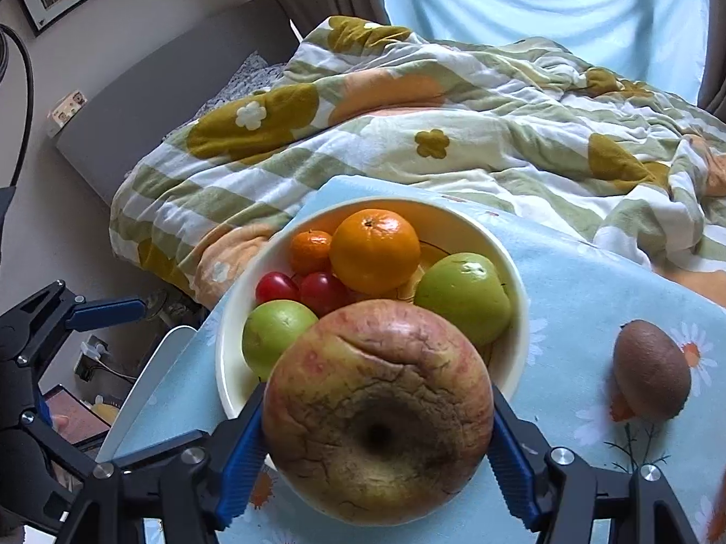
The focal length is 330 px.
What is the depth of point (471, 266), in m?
0.166
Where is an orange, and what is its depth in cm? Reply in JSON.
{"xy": [374, 254], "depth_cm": 19.7}
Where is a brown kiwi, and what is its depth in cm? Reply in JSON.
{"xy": [651, 370], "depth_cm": 13.3}
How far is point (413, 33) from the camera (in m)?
0.647
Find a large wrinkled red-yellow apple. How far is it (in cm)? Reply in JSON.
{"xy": [378, 407], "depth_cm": 8.0}
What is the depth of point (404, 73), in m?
0.598
